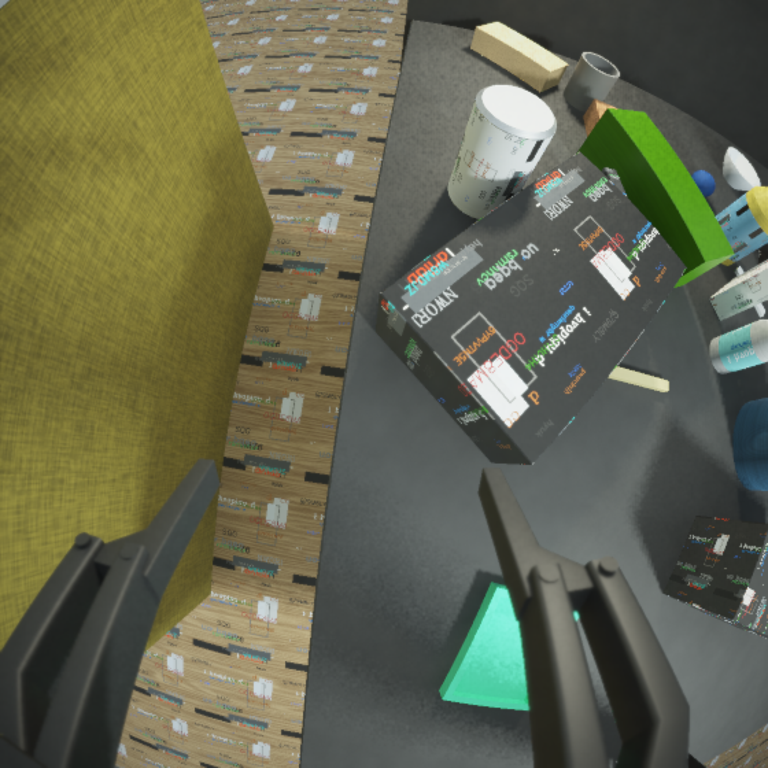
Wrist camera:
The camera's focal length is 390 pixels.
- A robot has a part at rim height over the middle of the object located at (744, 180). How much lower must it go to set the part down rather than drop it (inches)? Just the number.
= 1.4
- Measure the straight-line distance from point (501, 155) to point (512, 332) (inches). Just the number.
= 5.5
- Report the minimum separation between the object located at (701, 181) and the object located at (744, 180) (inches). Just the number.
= 3.8
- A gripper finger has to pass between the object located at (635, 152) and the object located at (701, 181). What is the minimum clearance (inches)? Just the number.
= 5.2
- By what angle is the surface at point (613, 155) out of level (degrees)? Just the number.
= 90
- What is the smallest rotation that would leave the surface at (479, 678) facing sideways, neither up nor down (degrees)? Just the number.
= 90
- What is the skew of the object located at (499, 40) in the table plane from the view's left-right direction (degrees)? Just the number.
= 47
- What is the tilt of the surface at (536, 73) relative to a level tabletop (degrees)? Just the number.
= 89
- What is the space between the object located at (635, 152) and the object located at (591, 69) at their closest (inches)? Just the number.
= 3.3
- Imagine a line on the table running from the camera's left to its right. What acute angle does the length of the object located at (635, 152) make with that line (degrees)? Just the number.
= 71
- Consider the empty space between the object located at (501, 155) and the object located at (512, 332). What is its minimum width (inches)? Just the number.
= 0.4
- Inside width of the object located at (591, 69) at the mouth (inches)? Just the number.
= 1.9
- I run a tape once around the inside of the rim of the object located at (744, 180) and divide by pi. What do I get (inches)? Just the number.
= 3.0
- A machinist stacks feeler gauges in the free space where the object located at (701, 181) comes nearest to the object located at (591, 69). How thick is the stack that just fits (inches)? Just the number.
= 6.5
